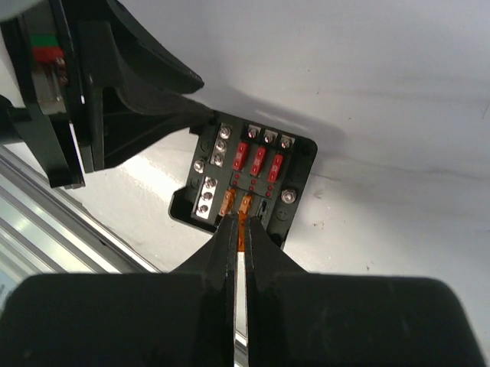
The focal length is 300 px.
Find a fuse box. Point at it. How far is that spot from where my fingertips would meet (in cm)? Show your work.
Where the fingertips would meet: at (235, 221), depth ≈ 14.9 cm
Fuse box: at (250, 167), depth ≈ 21.2 cm
Forward = object depth − fingertip depth = 21.2 − 14.9 = 6.3 cm
Right of the fingertips ≈ 0.8 cm
Down from the fingertips ≈ -3.0 cm
Distance = √(forward² + right² + down²) = √(6.3² + 0.8² + (-3.0)²) = 7.0 cm
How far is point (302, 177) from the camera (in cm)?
20.8
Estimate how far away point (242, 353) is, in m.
0.254
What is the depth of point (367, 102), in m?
0.208
